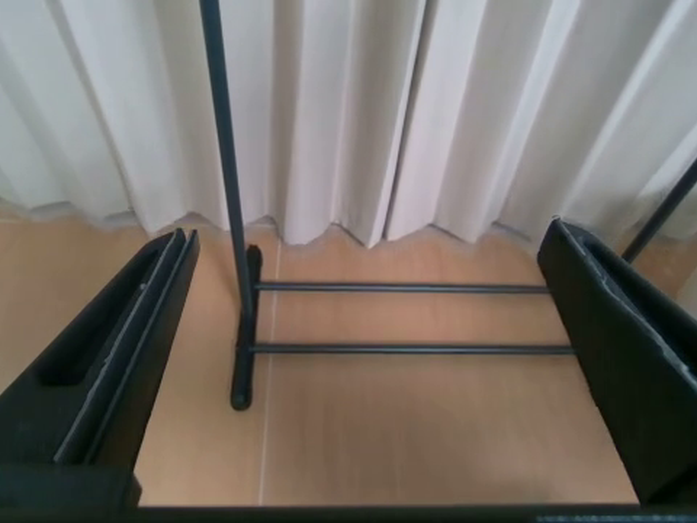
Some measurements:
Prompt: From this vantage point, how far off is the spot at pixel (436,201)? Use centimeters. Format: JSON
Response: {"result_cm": 119.3}

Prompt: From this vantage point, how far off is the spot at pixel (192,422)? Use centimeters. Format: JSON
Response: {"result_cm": 90.7}

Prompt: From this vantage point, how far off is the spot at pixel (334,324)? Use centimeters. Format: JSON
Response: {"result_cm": 108.0}

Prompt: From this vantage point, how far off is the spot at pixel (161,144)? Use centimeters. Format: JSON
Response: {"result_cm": 102.0}

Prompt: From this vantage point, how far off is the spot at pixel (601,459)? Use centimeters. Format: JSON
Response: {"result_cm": 92.4}

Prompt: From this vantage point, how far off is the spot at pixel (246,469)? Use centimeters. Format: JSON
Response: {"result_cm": 85.7}

